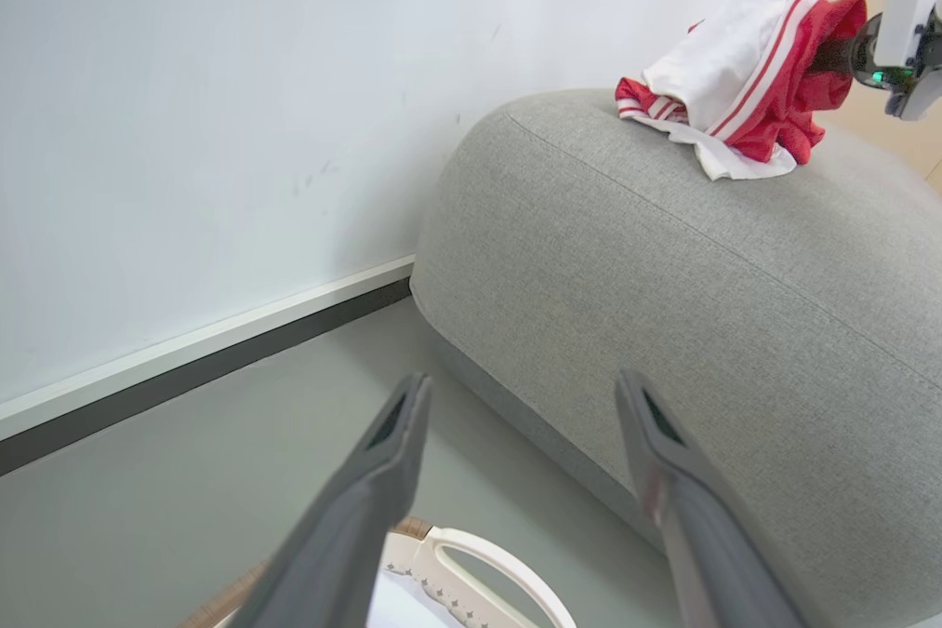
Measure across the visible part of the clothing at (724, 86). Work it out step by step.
True span ≈ 17.7 cm
Endpoints: (617, 86), (849, 86)
Apparent span = 849 − 617 = 232 px
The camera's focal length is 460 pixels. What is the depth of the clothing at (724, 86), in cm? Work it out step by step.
Depth = focal length × true span ÷ apparent span = 460 × 17.7 ÷ 232 = 35.1 cm
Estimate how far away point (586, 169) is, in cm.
36.2
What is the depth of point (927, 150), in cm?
112.5
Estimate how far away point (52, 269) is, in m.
0.307
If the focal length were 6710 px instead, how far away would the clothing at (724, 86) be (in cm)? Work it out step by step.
Depth = focal length × true span ÷ apparent span = 6710 × 17.7 ÷ 232 = 511.9 cm
